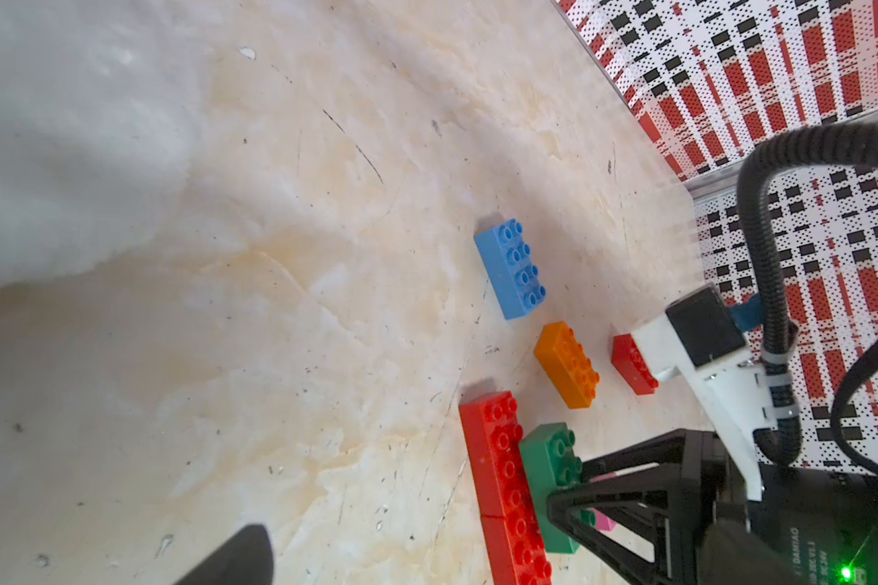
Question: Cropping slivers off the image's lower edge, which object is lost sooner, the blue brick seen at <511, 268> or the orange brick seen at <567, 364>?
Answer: the orange brick

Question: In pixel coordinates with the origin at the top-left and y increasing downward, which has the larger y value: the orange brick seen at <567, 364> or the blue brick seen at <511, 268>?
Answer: the orange brick

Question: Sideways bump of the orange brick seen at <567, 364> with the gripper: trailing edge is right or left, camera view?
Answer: left

